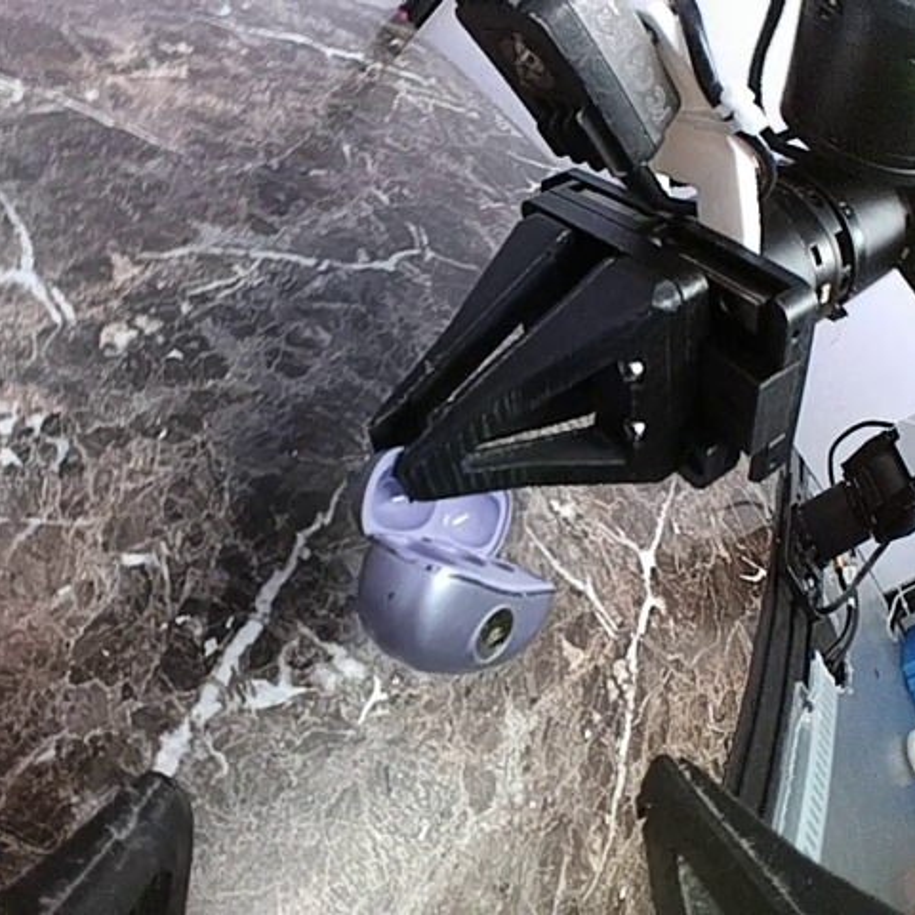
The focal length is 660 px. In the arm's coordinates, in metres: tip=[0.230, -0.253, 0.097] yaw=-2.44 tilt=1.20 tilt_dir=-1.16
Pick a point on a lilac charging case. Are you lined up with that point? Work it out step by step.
Lilac charging case: pixel (471, 523)
Where the gripper would land, going straight down: (218, 838)
Gap right in the image: about 0.040 m
Gap up in the image: about 0.085 m
Image right, in the arm's axes = (cos(yaw), sin(yaw)) = (cos(-2.44), sin(-2.44)) = (-0.764, -0.645)
Image up, in the arm's axes = (-sin(yaw), cos(yaw)) = (0.645, -0.764)
Move = gap right * image right + gap up * image up = 0.040 * (-0.764, -0.645) + 0.085 * (0.645, -0.764) = (0.024, -0.091) m
New position = tip + move = (0.230, -0.253) + (0.024, -0.091) = (0.254, -0.344) m
Length of the move = sqrt(0.024^2 + (-0.091)^2) = 0.094 m
Lined up (within 0.02 m)? 0.094 >= 0.02, so no
